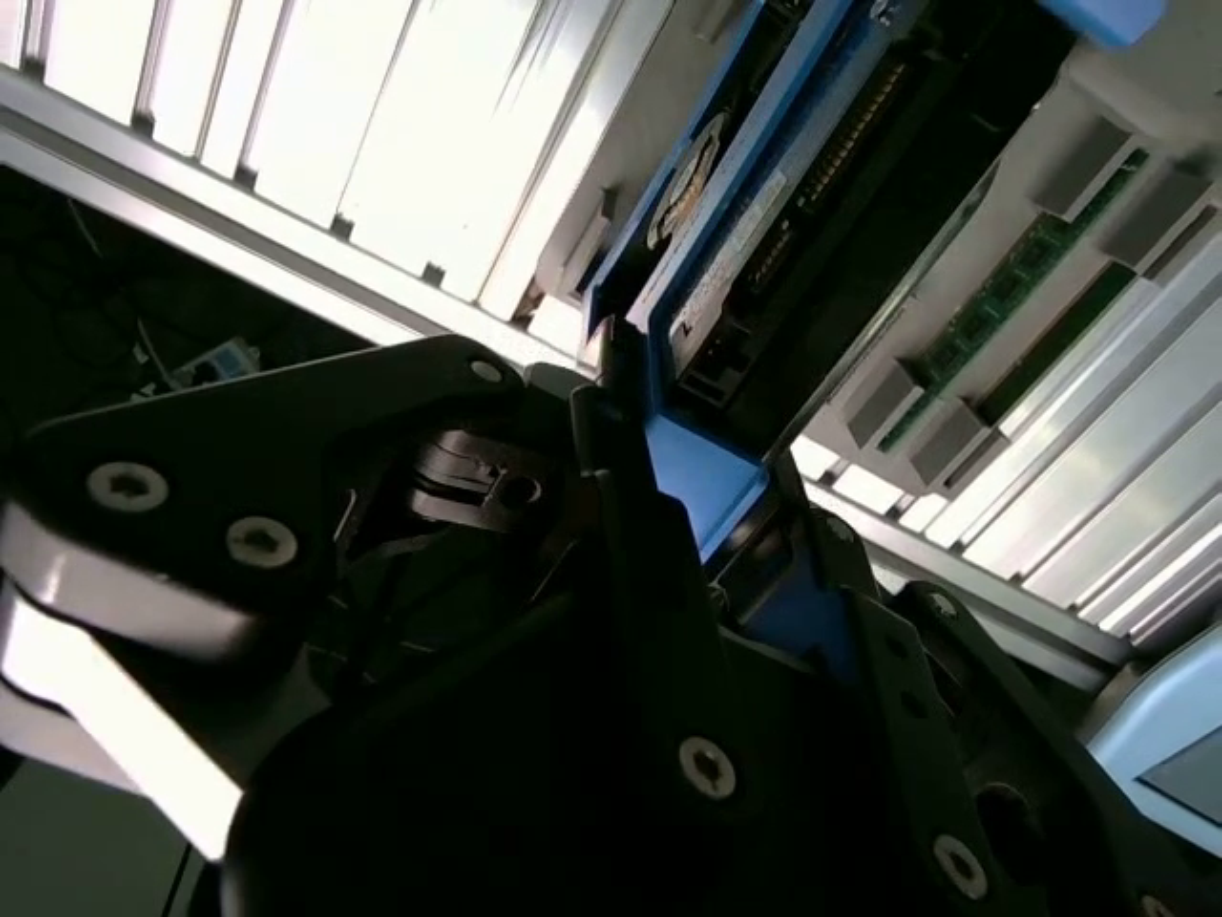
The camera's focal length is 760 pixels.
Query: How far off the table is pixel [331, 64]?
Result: Approx. 0.0 cm
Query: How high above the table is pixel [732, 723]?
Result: Approx. 25.3 cm
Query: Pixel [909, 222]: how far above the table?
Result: Approx. 18.5 cm
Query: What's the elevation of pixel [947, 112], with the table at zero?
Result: Approx. 18.2 cm
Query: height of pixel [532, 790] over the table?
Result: Approx. 26.0 cm
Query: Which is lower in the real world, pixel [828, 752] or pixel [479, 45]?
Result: Pixel [479, 45]
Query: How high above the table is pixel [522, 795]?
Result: Approx. 26.1 cm
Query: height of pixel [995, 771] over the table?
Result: Approx. 23.6 cm
